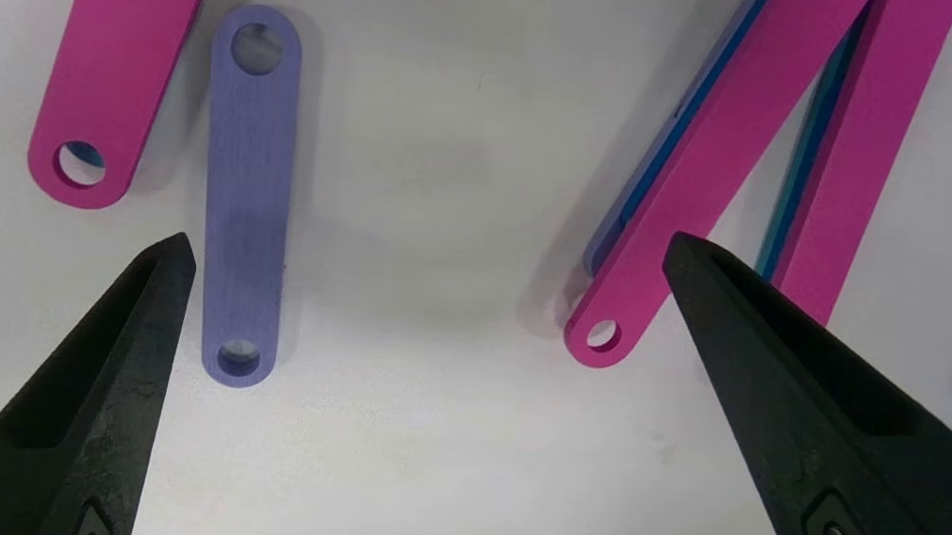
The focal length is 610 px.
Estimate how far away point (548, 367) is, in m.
0.172
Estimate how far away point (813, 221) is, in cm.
15.5
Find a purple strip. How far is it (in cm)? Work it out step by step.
Location: (245, 197)
Opposite edges: (235, 387), (259, 5)
Size in pixels = sqrt((259 - 235)^2 + (387 - 5)^2) = 383 px
Real size: about 8.7 cm
Distance from the camera = focal length * real size / size in pixels = 610 * 8.7 / 383 = 13.9 cm
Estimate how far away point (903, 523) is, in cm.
6.3
